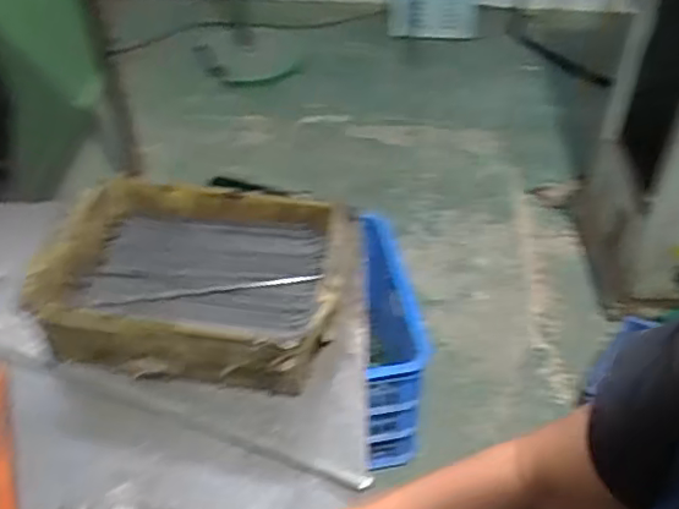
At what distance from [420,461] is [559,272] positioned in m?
0.626

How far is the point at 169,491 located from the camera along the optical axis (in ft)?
1.699

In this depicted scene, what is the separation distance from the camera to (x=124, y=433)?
1.773ft

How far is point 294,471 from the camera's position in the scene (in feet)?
1.713

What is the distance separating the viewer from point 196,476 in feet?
1.711

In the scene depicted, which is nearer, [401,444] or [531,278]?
[401,444]

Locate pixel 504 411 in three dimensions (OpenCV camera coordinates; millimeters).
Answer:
(335, 319, 1376)

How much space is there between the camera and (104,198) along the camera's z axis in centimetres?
66.1

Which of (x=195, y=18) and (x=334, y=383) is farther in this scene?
(x=195, y=18)

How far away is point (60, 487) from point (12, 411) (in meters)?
0.073

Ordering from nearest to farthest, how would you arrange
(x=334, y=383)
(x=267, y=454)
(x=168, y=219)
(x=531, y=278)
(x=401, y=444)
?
(x=267, y=454)
(x=334, y=383)
(x=168, y=219)
(x=401, y=444)
(x=531, y=278)

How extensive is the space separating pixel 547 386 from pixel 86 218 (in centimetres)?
106.5

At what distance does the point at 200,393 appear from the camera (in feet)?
1.895

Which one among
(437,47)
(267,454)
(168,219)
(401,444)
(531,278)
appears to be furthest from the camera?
(437,47)

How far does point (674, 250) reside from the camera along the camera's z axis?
135.2cm

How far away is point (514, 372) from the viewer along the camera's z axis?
1441mm

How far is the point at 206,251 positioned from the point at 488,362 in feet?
3.135

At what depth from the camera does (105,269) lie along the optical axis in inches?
24.70

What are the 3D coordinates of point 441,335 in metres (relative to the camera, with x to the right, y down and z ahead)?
(0.220, 0.176, 1.473)

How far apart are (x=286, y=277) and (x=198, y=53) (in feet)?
6.714

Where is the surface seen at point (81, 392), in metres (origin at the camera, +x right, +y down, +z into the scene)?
(-0.211, 0.113, 0.570)

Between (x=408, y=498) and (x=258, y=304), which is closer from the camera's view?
(x=408, y=498)

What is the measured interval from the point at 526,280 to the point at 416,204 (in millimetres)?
360
